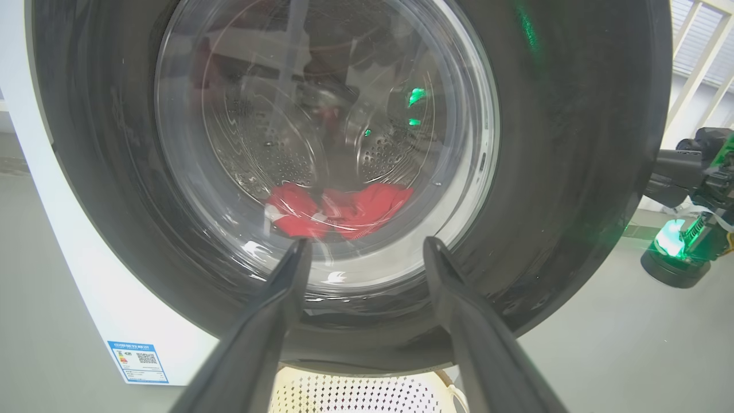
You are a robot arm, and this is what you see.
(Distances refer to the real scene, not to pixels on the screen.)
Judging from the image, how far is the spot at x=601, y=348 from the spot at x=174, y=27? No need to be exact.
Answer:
Roughly 109cm.
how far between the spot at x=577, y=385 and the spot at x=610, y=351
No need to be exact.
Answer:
Roughly 21cm.
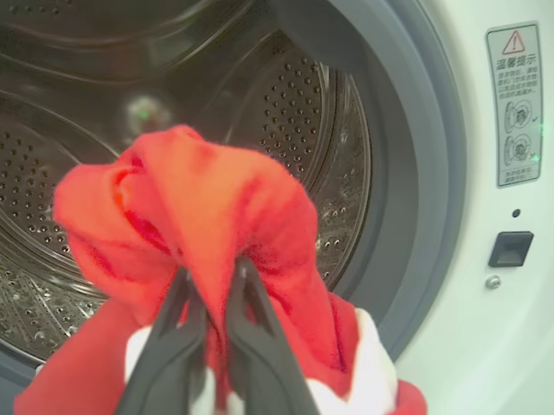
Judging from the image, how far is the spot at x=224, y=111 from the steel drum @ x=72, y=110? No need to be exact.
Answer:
Roughly 19cm.
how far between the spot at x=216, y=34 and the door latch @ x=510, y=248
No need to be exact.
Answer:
Roughly 39cm.
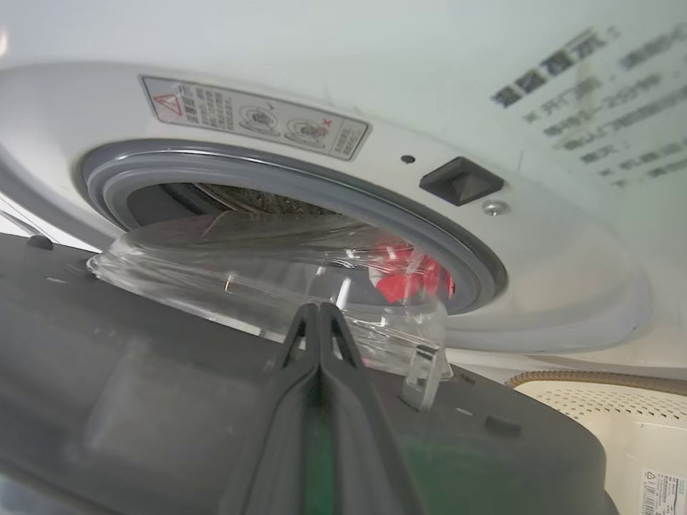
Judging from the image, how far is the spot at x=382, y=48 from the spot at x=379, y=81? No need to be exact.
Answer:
Roughly 1cm.
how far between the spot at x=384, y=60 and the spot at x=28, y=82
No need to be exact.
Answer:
Roughly 14cm.
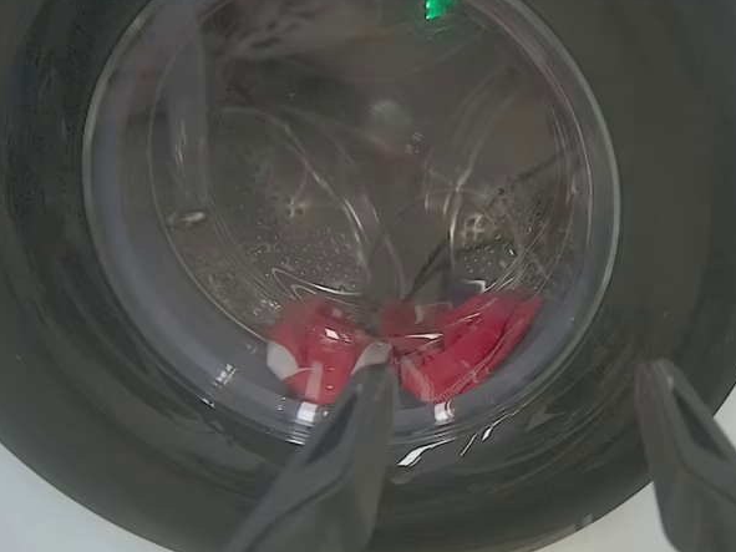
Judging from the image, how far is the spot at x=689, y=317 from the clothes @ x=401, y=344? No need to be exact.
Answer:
Roughly 22cm.
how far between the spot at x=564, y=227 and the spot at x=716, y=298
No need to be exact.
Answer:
Roughly 11cm.
